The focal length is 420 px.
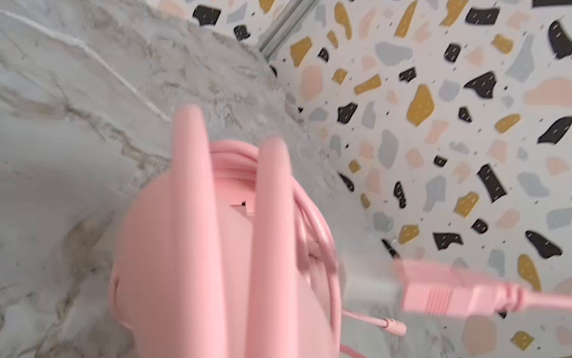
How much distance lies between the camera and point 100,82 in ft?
1.35

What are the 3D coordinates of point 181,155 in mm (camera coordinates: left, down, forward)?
(20, -4, 79)

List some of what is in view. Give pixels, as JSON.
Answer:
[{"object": "USB plug", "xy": [437, 295]}]

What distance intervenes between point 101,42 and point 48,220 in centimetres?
24.0

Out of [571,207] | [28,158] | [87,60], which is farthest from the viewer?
[571,207]

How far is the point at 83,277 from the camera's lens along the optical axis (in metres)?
0.27

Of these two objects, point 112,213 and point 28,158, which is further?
point 112,213

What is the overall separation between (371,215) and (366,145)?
118 mm

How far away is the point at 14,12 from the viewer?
1.249ft

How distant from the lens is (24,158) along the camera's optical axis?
11.58 inches

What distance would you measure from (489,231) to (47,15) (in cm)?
65.6

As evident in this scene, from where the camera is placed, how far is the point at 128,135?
0.39 meters

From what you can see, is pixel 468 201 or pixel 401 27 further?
pixel 401 27

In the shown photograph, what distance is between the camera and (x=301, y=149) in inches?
26.46

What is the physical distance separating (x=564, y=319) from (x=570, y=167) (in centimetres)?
20.5

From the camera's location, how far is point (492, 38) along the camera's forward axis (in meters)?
0.69

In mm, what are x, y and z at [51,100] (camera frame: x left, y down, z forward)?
(201, -61, 349)

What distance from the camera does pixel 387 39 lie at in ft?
2.49
